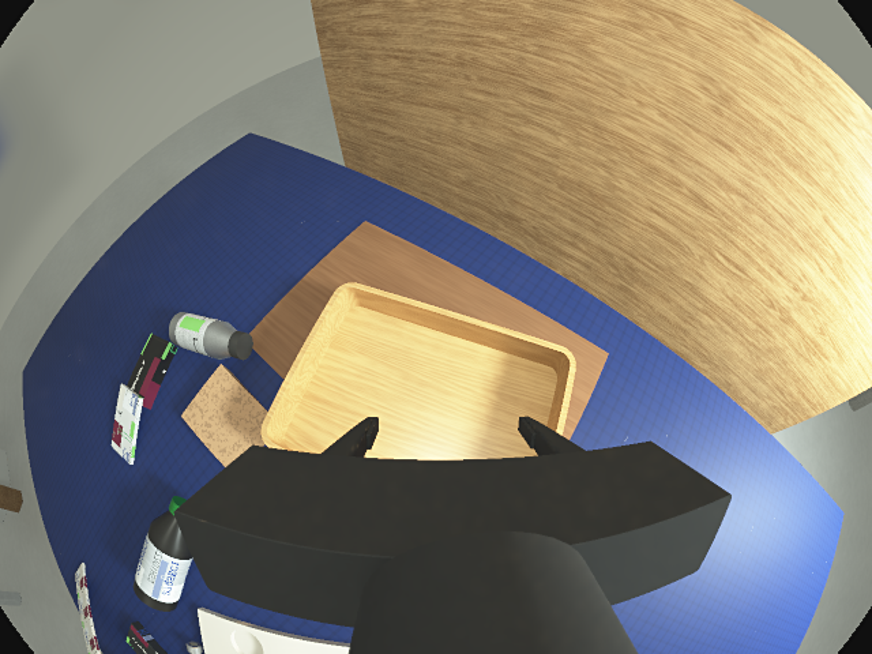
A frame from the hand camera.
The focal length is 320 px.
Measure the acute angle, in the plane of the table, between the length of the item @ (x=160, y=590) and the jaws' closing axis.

69 deg

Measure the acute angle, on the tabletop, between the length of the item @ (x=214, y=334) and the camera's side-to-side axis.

11 deg

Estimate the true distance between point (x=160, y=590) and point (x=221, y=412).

21.7 centimetres

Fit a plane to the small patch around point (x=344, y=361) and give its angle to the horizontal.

0 deg

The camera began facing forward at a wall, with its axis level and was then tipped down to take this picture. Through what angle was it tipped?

61 deg

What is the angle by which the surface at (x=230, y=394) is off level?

11 deg

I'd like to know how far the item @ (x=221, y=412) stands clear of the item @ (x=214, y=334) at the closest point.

0.5 centimetres

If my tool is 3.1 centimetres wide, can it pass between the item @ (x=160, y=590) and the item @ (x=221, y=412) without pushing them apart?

yes

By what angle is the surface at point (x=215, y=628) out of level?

0 deg

